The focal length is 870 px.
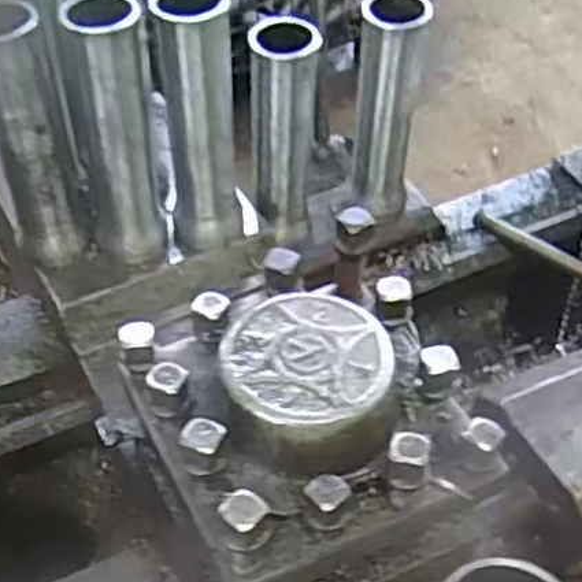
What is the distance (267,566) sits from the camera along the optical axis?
395 mm

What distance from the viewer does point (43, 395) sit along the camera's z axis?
2.319 ft

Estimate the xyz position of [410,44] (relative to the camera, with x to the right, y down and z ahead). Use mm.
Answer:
(89, -183, 694)

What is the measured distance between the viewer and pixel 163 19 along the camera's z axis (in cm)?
58.1

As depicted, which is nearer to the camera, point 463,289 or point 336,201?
point 336,201

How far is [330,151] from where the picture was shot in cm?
86.6

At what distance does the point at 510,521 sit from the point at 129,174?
35.8 cm

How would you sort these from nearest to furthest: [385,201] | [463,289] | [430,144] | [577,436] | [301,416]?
[301,416] → [577,436] → [385,201] → [463,289] → [430,144]

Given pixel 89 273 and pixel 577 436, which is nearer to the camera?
pixel 577 436

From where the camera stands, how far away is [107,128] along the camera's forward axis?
2.027 feet

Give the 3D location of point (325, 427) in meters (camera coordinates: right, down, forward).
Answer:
(0.015, 0.062, 0.394)

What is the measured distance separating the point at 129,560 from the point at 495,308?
0.465m

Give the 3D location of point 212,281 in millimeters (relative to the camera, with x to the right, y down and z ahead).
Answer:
(-63, -7, 707)

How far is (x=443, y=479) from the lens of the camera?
425mm

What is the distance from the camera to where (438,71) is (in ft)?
8.003

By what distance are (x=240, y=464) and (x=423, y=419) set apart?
9.5cm

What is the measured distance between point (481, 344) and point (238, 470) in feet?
1.557

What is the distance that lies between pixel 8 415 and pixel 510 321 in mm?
509

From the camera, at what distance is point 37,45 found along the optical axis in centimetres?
57.8

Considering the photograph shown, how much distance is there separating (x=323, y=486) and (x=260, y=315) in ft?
0.312

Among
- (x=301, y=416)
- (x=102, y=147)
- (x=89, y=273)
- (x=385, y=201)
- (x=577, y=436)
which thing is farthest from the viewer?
(x=385, y=201)

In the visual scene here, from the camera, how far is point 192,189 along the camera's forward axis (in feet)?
2.200

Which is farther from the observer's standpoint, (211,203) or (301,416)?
(211,203)
